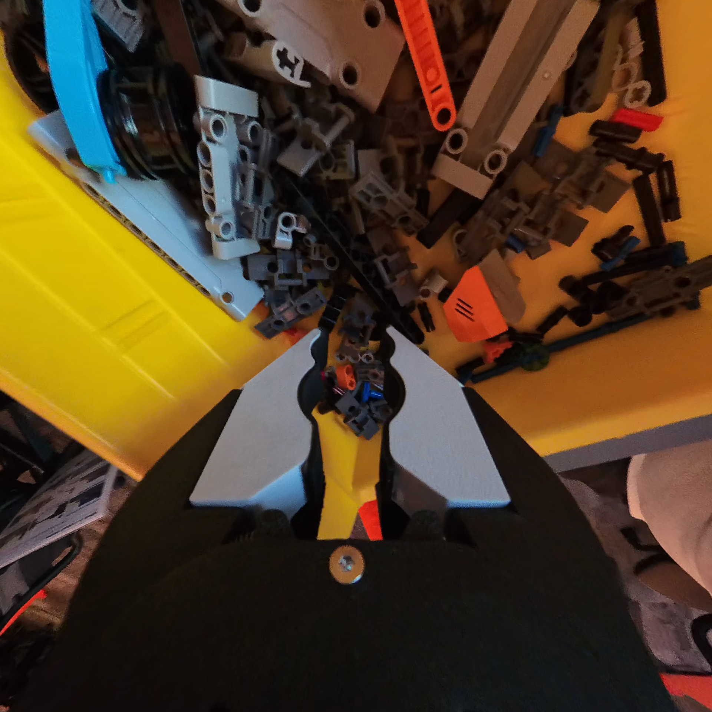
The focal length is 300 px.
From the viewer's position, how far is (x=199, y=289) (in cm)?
13.5

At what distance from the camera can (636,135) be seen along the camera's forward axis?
108mm

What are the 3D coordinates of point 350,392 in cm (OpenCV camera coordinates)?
(-0.3, 2.2, 18.4)

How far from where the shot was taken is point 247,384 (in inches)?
3.81

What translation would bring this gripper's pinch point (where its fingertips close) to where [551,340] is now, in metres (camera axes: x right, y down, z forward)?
(0.106, 0.006, 0.008)

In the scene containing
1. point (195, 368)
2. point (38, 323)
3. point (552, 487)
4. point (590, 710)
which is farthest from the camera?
point (195, 368)

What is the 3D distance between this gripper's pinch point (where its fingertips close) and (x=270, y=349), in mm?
48

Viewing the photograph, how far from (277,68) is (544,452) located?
182mm

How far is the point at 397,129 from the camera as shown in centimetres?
11.0

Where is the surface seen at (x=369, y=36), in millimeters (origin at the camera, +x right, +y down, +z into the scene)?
(4, -100, 94)

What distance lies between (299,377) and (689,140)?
0.519ft

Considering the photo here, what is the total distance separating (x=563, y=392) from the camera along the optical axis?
0.143 m

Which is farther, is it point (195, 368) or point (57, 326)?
point (195, 368)

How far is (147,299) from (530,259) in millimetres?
166

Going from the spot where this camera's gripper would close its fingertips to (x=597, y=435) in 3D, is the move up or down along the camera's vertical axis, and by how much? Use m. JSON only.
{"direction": "down", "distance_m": 0.049}

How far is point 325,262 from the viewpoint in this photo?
0.141m

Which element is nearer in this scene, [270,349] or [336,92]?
[336,92]

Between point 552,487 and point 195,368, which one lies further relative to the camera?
point 195,368

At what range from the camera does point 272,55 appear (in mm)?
91

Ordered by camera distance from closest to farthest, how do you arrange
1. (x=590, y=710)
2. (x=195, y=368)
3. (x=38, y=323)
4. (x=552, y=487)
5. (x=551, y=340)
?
(x=590, y=710)
(x=552, y=487)
(x=38, y=323)
(x=195, y=368)
(x=551, y=340)

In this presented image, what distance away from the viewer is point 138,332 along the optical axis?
0.109m

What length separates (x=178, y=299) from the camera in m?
0.127

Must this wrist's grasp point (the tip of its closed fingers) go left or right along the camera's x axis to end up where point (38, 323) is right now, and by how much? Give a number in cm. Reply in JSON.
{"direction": "left", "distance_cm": 9.2}

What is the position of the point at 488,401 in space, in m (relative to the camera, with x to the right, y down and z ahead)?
(0.073, 0.025, 0.164)

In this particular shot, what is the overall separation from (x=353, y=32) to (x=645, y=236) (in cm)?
14.0

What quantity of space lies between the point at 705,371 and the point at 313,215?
167mm

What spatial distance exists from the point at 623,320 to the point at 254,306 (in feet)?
0.595
